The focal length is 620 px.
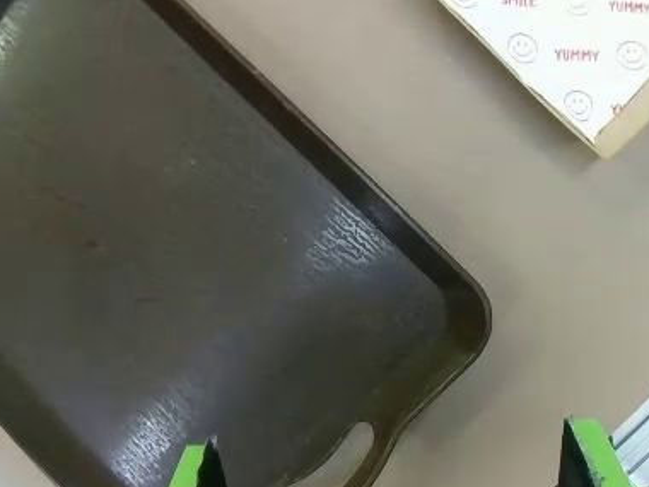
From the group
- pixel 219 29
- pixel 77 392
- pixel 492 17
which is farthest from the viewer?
pixel 77 392

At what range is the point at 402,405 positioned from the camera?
33.2 cm

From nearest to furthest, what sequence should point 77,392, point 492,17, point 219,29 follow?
point 492,17
point 219,29
point 77,392

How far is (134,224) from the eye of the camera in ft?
1.186

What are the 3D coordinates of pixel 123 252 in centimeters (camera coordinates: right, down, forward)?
(-12.3, 0.5, 36.5)

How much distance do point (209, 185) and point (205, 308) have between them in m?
0.072

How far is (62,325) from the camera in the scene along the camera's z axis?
0.379 meters

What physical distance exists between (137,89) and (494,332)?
0.828 ft

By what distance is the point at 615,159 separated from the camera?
1.045ft

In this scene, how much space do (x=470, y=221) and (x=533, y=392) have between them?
108 millimetres

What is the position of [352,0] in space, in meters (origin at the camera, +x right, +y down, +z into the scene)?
(0.014, -0.137, 0.331)

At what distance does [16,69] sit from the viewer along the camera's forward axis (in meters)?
0.365

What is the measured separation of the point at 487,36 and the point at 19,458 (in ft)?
1.398

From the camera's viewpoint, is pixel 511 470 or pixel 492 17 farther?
pixel 511 470

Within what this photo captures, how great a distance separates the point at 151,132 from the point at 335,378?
180 mm

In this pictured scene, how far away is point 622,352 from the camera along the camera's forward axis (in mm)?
329

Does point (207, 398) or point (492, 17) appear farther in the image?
point (207, 398)

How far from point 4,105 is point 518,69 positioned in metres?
0.324

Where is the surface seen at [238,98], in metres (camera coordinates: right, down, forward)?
(-0.050, -0.082, 0.342)

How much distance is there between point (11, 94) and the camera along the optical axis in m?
0.368

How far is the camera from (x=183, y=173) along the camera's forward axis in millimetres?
352

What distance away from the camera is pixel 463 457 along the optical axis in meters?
0.350
